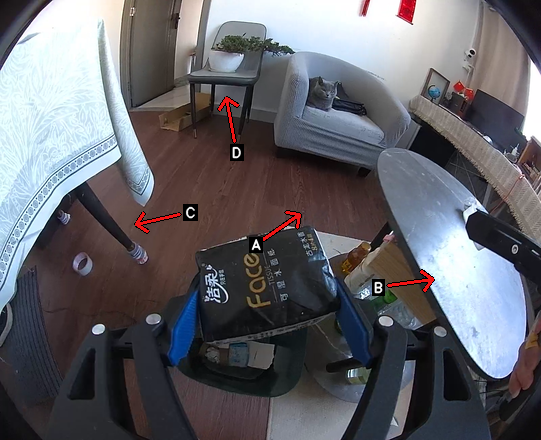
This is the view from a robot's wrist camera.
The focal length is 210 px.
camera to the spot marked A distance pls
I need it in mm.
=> About 918 mm from the camera.
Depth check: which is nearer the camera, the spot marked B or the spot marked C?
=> The closer one is the spot marked B.
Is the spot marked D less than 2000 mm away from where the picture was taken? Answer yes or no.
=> Yes.
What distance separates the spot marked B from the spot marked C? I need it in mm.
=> approx 904 mm
